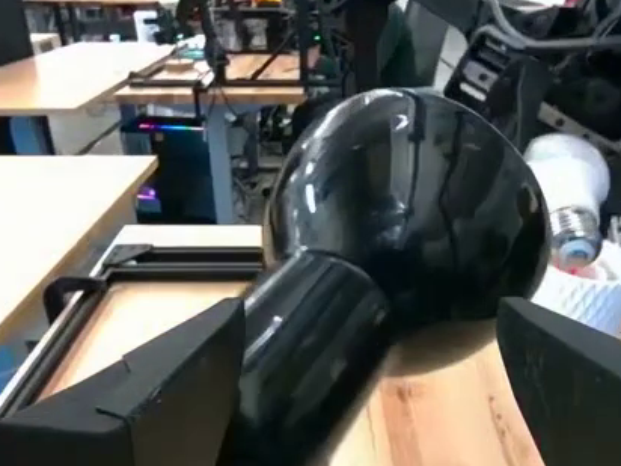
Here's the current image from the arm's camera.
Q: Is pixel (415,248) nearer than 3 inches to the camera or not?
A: No.
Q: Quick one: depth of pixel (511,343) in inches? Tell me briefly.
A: That's 3.9 inches.
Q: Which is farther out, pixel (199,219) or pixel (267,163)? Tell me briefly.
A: My answer is pixel (267,163).
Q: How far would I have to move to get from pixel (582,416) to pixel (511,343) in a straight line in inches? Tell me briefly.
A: Roughly 1.0 inches.
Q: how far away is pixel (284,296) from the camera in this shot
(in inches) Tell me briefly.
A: About 4.6 inches.
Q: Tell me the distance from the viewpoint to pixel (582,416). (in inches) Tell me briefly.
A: 2.9 inches.
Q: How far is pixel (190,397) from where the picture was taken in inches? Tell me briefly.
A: Pixel (190,397) sits about 3.0 inches away.
